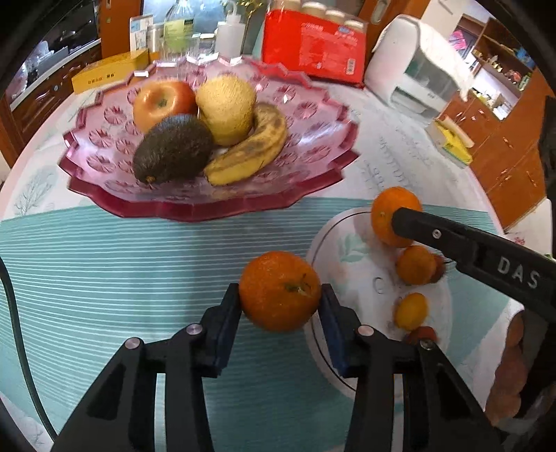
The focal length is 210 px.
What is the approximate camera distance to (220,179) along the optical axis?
0.163 meters

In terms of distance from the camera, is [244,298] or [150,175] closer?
[244,298]

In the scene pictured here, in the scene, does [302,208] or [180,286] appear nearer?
[180,286]

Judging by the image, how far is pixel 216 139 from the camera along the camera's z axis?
0.182 meters

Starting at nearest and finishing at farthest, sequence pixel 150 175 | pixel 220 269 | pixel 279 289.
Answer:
pixel 279 289
pixel 150 175
pixel 220 269

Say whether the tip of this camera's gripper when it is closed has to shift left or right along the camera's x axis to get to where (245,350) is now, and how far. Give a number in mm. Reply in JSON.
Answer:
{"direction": "left", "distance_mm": 21}

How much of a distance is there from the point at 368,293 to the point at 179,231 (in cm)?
16.9

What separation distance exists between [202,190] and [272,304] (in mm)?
106

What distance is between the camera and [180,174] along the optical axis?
14.6 cm

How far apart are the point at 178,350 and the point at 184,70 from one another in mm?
310

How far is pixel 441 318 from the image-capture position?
177 millimetres

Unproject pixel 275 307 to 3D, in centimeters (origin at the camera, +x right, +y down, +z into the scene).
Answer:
(-0.1, 3.4, 9.6)

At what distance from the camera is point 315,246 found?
183 mm

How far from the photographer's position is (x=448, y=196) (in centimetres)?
30.5

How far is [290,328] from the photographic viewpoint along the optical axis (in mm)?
101

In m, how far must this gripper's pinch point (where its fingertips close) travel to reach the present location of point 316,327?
0.050

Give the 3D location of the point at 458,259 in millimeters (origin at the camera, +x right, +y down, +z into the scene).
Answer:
(90, 12, 77)

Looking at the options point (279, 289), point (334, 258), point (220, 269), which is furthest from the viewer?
point (334, 258)

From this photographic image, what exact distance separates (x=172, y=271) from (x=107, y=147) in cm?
13.3

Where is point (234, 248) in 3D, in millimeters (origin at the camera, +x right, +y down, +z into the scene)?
(-33, 10, 165)

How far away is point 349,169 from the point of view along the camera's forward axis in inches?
9.76

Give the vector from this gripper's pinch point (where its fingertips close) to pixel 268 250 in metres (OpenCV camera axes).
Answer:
(-0.006, -0.023, 0.041)

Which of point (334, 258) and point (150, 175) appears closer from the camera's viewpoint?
point (150, 175)

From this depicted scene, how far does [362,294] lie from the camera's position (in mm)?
171

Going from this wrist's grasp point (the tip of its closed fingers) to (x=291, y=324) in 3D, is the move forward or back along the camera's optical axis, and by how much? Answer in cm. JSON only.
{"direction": "back", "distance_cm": 3.1}

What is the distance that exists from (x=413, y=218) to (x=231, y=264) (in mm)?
130

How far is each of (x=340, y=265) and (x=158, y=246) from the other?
153 mm
